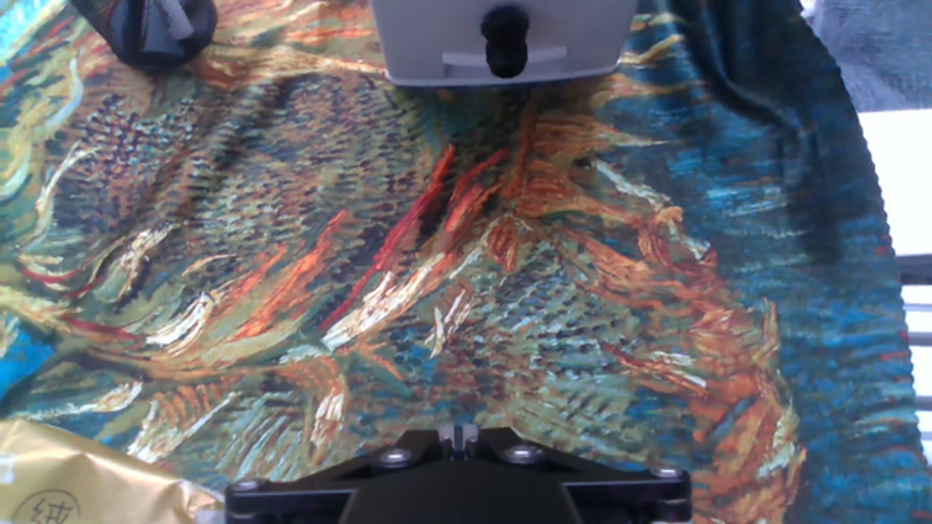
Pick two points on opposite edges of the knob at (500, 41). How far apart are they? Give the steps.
Physical size ≈ 2.3 cm
Edges: (487, 41), (524, 41)
Apparent size = 524 − 487 = 37 px
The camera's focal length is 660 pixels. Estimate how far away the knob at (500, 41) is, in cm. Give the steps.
Depth = focal length × physical size / apparent size = 660 × 2.3 / 37 = 41.0 cm
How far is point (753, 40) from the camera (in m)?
0.459
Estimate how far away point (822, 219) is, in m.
0.432
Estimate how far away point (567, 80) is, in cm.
48.1
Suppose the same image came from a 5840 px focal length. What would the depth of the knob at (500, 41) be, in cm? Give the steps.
Depth = focal length × physical size / apparent size = 5840 × 2.3 / 37 = 363.0 cm
